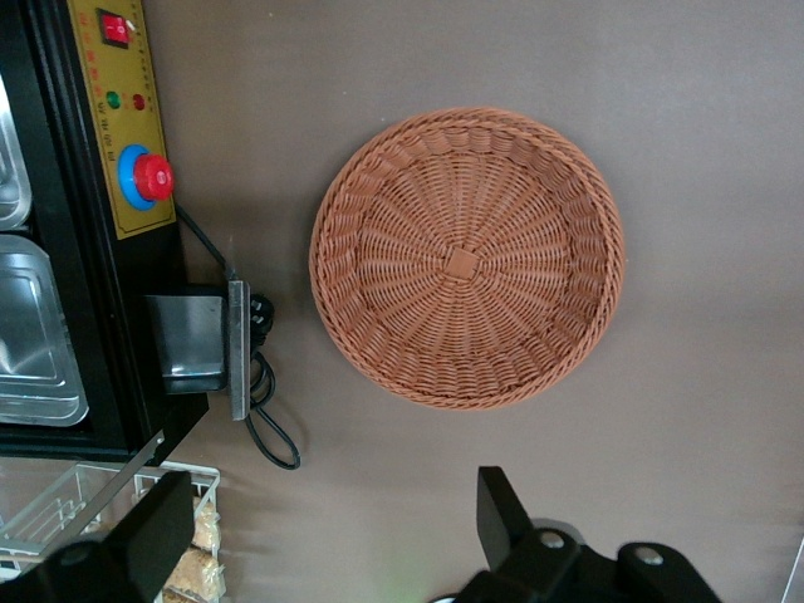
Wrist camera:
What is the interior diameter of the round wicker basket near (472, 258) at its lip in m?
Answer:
~0.275 meters.
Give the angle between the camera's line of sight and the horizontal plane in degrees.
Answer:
~70°.
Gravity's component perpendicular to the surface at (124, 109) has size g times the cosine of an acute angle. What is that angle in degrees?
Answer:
~89°.
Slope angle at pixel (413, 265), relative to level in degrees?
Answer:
~1°.
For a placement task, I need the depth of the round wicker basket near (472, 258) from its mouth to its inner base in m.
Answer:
~0.044 meters.
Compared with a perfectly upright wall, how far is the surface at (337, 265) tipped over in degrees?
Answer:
~36°.
